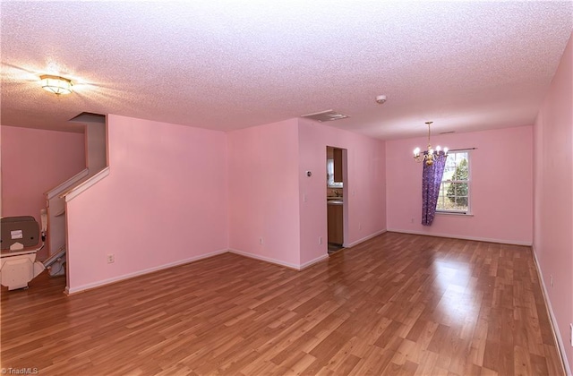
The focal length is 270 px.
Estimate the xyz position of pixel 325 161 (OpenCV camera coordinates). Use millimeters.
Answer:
(707, -480, 4844)

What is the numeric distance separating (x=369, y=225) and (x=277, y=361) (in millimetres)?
4673

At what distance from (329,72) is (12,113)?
434 cm

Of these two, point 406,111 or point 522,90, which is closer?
point 522,90

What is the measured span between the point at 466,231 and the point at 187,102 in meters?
6.22

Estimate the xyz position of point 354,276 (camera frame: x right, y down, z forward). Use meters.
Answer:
(1.00, 1.29, 3.91)

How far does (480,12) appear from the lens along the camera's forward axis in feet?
5.08

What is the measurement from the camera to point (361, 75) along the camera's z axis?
2492 millimetres

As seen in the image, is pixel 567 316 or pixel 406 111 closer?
pixel 567 316

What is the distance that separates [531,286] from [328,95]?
3.52 m

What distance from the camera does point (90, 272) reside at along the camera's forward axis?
3.62 metres

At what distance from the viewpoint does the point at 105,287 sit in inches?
143

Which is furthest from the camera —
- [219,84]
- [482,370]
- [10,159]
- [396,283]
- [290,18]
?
[10,159]

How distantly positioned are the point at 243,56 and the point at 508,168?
593 centimetres

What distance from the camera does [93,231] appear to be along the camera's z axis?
12.0 feet

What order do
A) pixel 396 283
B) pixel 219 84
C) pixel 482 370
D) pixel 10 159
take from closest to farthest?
1. pixel 482 370
2. pixel 219 84
3. pixel 396 283
4. pixel 10 159

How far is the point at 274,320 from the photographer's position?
2.70 metres

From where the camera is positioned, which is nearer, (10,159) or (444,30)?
(444,30)

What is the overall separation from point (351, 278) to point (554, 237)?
222 centimetres

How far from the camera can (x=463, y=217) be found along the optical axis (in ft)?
19.6

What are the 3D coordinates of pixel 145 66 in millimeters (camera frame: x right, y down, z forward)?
(-1182, -1017, 2234)

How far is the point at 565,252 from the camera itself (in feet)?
6.82

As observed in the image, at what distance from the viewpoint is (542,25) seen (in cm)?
169
